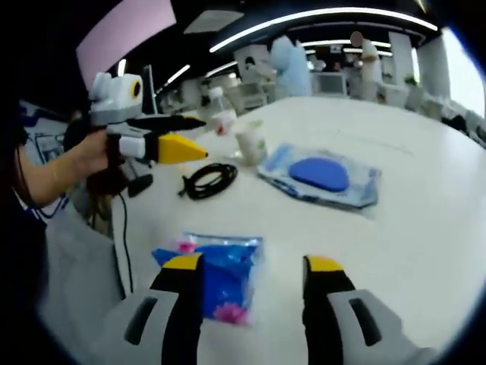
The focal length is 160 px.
If a depth cutoff kept only the closer of the paper cup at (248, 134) and the pink flower at (230, 313), would the paper cup be cut out?
Yes
Cropping slivers off the image's upper edge, which object is lost sooner, the paper cup or the pink flower at (230, 313)?
The paper cup
In top-left-origin pixel coordinates, is the y of the paper cup minus the y of the pink flower at (230, 313) negative or positive?
Negative
To make 'the paper cup is ___ the camera than the pink flower at (230, 313)' false, which would you put in the blank, closer to or farther from?
Closer to
